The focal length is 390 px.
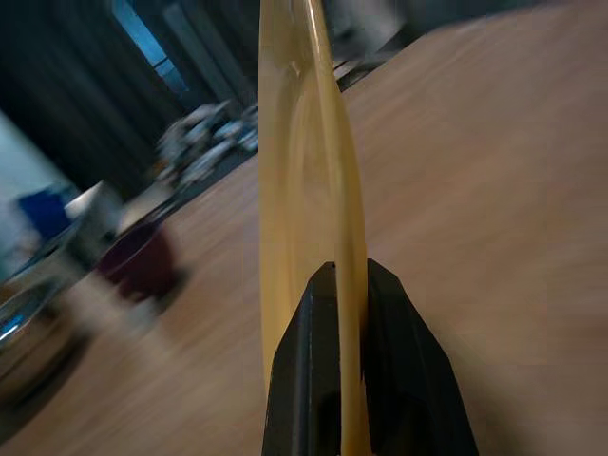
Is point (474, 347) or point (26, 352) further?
point (26, 352)

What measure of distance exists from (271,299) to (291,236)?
38 mm

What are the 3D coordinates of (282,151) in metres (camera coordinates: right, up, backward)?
(-0.011, 0.035, -0.194)

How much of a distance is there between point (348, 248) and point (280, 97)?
0.13 m

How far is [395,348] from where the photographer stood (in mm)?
67

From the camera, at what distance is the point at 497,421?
0.390ft

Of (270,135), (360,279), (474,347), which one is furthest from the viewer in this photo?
(270,135)

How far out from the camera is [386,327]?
0.229ft

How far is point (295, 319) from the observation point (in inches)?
3.00

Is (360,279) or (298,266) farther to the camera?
(298,266)

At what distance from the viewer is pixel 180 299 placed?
398 mm

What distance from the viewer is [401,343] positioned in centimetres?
6.8

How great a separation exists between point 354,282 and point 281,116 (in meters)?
0.13

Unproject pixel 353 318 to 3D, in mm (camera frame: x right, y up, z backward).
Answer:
(9, -18, -72)

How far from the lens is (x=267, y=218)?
0.21 m

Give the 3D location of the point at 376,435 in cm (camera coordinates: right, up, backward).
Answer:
(1.2, -3.5, -6.3)

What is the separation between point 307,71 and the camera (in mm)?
155

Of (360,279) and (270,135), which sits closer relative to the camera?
(360,279)

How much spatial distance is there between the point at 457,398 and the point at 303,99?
0.13 meters

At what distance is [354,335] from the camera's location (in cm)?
7.1

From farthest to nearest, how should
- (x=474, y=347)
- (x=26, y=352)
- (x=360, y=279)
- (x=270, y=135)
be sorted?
(x=26, y=352), (x=270, y=135), (x=474, y=347), (x=360, y=279)

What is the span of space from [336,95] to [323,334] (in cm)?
4.7

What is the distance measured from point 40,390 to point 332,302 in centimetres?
45.4
